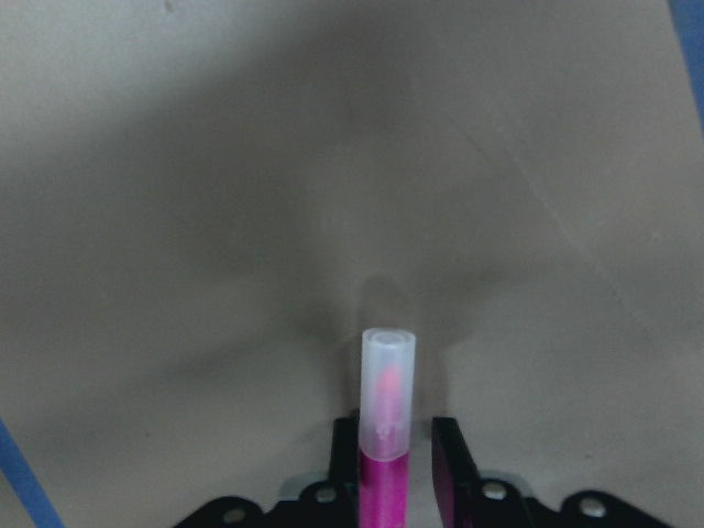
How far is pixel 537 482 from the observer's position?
0.158 meters

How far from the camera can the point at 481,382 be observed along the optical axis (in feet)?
0.497

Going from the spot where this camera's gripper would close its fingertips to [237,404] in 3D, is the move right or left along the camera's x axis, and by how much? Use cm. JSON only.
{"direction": "left", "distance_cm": 4.9}

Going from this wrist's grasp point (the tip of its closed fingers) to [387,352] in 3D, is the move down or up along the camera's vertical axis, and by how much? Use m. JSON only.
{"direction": "up", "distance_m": 0.035}

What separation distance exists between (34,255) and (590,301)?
16.3cm

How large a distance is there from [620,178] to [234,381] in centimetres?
12.5

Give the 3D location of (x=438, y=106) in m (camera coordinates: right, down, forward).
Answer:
(0.021, -0.041, 0.134)

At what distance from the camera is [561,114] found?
13.2 cm

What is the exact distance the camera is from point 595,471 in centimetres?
15.6

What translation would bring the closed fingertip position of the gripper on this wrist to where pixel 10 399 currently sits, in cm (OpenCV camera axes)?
(-12.4, -1.4, 0.3)

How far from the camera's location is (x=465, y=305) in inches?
5.76

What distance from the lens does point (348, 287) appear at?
0.483 ft

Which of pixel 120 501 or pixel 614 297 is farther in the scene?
pixel 120 501

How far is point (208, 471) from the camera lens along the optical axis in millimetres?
165

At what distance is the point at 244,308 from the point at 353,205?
45mm

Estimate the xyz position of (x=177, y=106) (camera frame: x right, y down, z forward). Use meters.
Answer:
(-0.049, -0.043, 0.138)

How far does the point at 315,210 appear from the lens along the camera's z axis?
0.143 meters

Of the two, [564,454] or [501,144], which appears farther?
[564,454]

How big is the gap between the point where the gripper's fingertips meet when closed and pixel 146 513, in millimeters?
87

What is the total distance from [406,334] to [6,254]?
0.398 feet

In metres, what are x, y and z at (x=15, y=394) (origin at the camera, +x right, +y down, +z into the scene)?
(-0.110, 0.042, 0.163)

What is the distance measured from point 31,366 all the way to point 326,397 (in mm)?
94

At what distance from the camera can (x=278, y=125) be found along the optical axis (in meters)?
0.138

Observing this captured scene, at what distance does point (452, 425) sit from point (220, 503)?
0.225 ft
